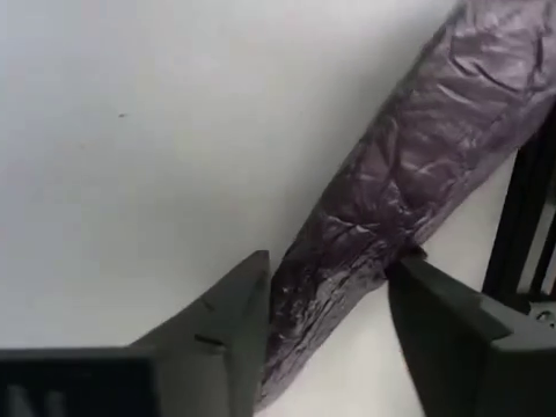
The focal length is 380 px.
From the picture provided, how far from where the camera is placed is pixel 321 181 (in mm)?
107

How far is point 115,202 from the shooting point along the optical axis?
0.096 meters

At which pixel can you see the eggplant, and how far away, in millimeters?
[419, 174], 81 millimeters

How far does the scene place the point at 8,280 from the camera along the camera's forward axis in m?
0.095

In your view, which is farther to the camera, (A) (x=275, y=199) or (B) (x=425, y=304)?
(A) (x=275, y=199)

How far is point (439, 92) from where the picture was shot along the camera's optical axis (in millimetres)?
78

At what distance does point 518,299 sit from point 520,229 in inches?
0.89

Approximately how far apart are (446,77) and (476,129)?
13 mm

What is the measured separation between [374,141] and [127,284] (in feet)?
0.240

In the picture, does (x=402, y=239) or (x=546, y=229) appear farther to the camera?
(x=546, y=229)

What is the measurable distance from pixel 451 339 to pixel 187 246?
0.223 feet

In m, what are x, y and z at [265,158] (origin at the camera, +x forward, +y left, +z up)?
(0.102, 0.003, 0.014)

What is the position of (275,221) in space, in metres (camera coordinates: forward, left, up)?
(0.107, 0.001, -0.004)

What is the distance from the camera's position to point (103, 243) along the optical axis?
98 millimetres

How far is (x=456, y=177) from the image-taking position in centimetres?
8.2

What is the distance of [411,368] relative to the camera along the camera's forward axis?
8.7 centimetres

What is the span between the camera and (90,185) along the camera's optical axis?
0.308 ft

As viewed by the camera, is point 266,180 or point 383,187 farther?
point 266,180
